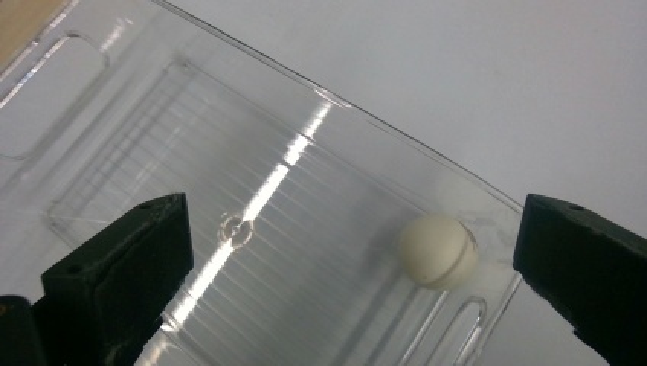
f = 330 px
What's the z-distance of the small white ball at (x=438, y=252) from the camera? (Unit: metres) ~0.16 metres
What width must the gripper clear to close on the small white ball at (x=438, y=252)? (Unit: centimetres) ~4 centimetres
